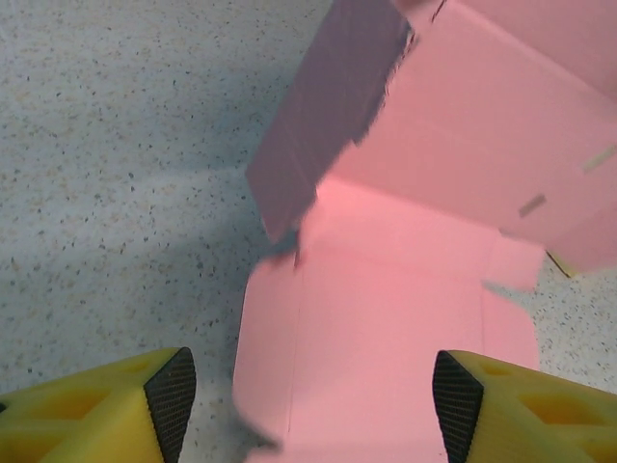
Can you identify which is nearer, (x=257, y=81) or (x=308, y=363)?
(x=308, y=363)

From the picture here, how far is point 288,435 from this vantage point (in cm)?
18.5

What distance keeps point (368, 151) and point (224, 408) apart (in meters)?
0.161

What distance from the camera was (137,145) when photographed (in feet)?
0.909

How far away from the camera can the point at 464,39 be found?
14.8 cm

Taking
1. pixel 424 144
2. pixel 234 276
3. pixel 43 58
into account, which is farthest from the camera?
pixel 43 58

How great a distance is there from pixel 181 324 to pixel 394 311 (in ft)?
0.423

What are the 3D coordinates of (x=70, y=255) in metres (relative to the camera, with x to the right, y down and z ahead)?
(-0.144, 0.015, 0.226)

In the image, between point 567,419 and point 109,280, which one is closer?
point 567,419

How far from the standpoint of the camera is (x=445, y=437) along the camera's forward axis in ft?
0.293

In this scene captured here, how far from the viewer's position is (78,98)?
283mm

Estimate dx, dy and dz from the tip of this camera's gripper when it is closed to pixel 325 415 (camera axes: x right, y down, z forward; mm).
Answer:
(8, 62, 101)

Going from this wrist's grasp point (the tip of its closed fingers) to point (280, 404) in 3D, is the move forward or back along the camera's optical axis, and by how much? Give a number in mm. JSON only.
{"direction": "forward", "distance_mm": 93}

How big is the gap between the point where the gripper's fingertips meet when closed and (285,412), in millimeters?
110

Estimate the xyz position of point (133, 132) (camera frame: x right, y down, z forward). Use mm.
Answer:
(-132, -74, 281)

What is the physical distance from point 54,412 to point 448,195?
0.215 metres

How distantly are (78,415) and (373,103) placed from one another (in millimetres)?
108

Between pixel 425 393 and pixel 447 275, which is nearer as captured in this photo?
pixel 425 393

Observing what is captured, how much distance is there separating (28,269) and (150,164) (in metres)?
0.102

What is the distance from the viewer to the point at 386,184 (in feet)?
0.713

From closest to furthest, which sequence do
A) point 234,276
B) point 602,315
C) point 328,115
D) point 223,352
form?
point 328,115 → point 223,352 → point 234,276 → point 602,315

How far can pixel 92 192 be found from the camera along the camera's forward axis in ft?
0.818

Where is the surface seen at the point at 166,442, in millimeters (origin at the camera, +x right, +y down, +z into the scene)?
(-30, 45, 79)

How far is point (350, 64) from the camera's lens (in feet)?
0.419

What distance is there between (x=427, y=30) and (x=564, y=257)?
0.799ft

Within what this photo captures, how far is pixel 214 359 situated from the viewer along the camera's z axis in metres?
0.219

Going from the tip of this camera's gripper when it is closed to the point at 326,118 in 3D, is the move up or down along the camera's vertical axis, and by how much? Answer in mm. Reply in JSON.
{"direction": "up", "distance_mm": 75}
